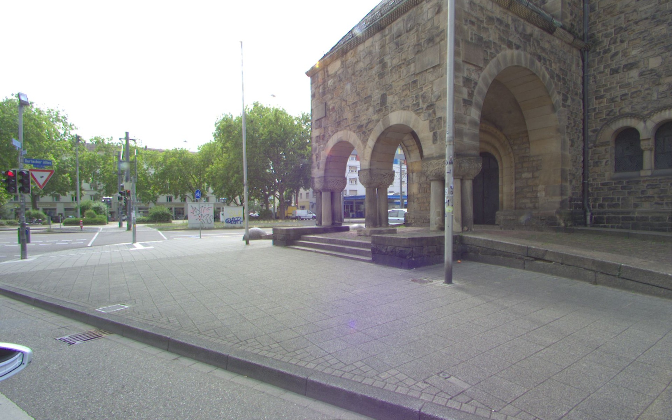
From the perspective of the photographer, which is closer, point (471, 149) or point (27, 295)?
point (27, 295)

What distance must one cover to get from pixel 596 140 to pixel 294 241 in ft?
36.2

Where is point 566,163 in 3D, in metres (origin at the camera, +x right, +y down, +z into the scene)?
(7.55, -1.67, 11.29)

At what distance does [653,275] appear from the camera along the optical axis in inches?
194

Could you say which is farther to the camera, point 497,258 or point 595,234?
point 595,234

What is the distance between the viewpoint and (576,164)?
1169cm

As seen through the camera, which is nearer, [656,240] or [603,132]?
[656,240]

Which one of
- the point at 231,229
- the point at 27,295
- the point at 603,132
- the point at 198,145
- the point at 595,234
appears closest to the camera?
the point at 27,295

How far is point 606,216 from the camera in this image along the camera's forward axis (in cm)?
1152

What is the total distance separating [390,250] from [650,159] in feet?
31.3

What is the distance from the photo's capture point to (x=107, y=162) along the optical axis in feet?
243

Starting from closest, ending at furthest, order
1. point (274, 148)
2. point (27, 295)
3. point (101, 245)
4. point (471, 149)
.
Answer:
point (27, 295), point (471, 149), point (101, 245), point (274, 148)

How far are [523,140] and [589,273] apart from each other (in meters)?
7.72

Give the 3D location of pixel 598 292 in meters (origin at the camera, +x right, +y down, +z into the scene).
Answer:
(4.08, 1.13, 5.34)

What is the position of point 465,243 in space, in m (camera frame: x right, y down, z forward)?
(3.06, 0.62, 8.13)

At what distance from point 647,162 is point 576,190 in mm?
2002

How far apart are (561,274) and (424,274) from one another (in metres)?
2.40

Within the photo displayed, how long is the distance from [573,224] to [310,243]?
8.65 m

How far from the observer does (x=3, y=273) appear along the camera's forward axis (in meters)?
8.60

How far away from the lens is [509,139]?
1269 cm

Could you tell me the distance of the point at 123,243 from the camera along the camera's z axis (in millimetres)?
18030

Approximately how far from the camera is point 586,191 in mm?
11987

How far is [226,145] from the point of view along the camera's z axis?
61314 millimetres
